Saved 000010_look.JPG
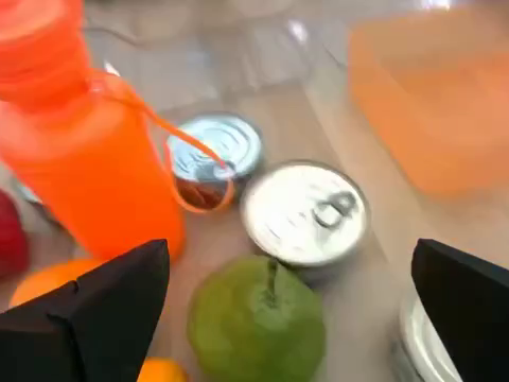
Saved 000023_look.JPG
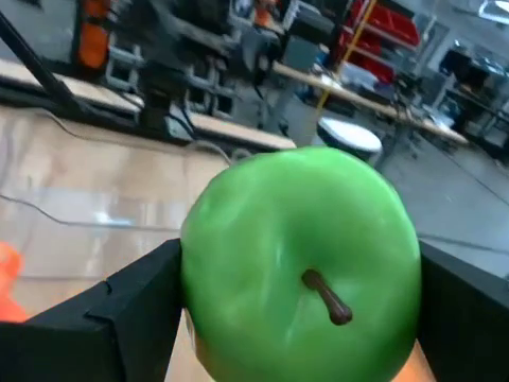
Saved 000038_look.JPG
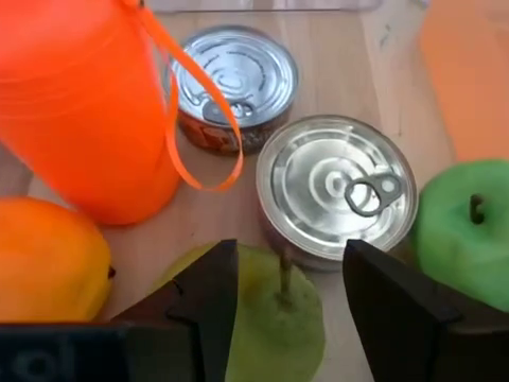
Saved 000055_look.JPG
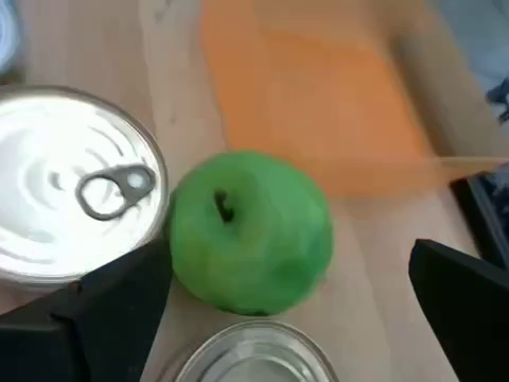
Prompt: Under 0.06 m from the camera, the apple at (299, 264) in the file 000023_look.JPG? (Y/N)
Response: N

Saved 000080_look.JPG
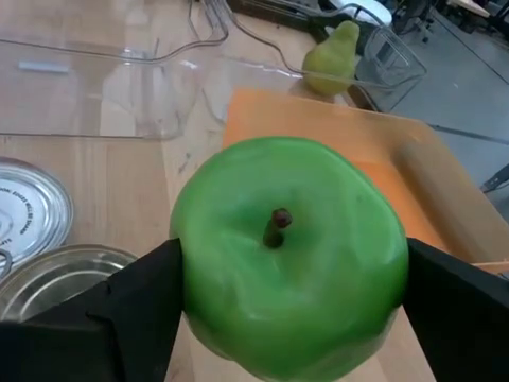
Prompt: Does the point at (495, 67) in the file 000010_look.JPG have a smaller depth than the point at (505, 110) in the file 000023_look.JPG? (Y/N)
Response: Y

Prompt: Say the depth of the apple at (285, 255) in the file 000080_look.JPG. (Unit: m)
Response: around 0.088 m

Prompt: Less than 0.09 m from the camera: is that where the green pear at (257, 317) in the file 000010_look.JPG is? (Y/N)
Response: N

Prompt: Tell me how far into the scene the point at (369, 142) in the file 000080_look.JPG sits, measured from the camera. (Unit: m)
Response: around 0.407 m

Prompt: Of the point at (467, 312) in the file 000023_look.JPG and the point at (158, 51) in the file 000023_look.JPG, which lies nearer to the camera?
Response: the point at (467, 312) in the file 000023_look.JPG

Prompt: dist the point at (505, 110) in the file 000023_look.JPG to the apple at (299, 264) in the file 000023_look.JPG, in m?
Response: around 6.325 m

